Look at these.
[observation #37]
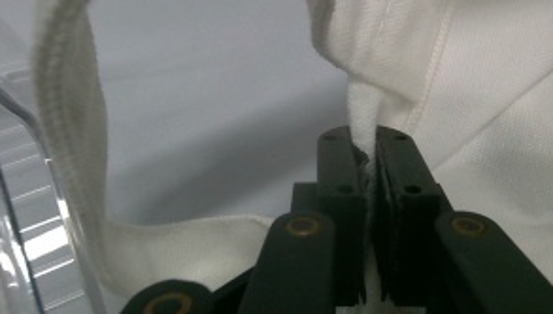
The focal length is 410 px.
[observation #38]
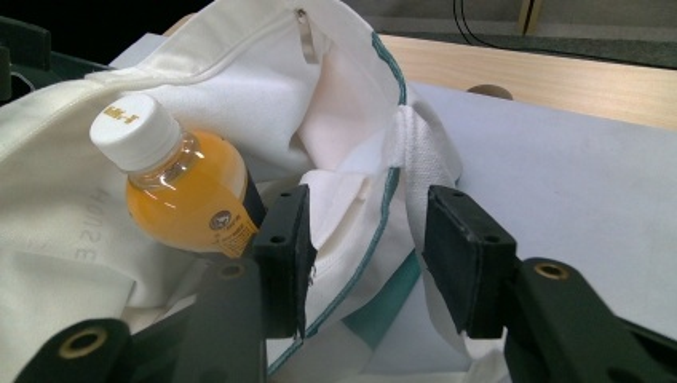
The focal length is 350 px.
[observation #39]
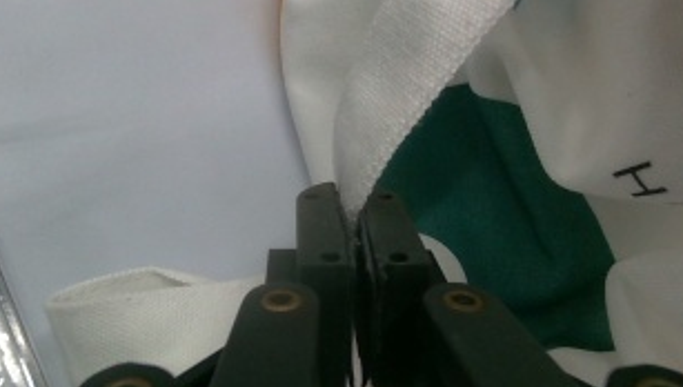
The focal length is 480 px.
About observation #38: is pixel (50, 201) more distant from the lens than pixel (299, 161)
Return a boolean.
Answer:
False
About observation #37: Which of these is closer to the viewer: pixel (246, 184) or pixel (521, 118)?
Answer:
pixel (521, 118)
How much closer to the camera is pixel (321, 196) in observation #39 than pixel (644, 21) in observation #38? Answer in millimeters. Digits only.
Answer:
1146
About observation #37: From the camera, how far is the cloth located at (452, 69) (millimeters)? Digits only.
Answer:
111
